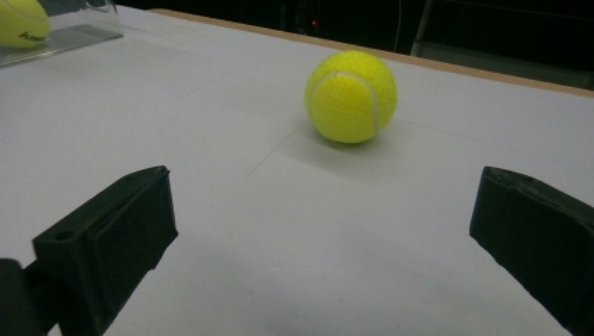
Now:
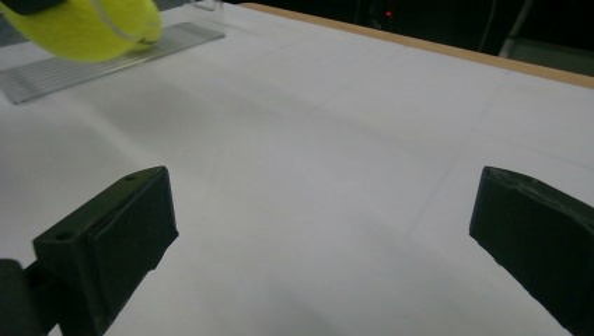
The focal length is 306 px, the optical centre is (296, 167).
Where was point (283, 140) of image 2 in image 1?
[160, 116]
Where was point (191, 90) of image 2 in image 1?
[79, 82]
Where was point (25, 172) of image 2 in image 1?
out of view
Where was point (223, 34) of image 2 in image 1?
[120, 34]
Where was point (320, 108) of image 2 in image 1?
[201, 91]
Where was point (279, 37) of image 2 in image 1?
[178, 36]
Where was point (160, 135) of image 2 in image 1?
[40, 119]
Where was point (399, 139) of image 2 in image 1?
[264, 109]
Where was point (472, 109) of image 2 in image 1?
hidden
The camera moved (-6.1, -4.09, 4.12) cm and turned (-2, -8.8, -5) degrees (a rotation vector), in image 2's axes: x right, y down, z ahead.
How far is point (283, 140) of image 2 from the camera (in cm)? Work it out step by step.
Match in image 1: (160, 116)
Lens distortion: small
Without the rotation = (160, 116) rotated by (2, 8.8, 5) degrees = (217, 99)
Disparity in x = 217 - 283 = -66 px
Pixels from centre = 217 - 296 = -79 px
Depth = (focal length * move right - pixels from centre * move ahead) / disparity = (306 * (-6.1) - (-79) * 4.12) / (-66) = (-1866.6 - (-325.48)) / (-66) = -1541.12 / (-66) = 23.4 cm
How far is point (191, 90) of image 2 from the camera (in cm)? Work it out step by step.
Match in image 1: (79, 82)
Lens distortion: small
Without the rotation = (79, 82) rotated by (2, 8.8, 5) degrees = (149, 63)
Disparity in x = 149 - 191 = -42 px
Pixels from centre = 149 - 296 = -147 px
Depth = (focal length * move right - pixels from centre * move ahead) / disparity = (306 * (-6.1) - (-147) * 4.12) / (-42) = (-1866.6 - (-605.64)) / (-42) = -1260.96 / (-42) = 30.0 cm
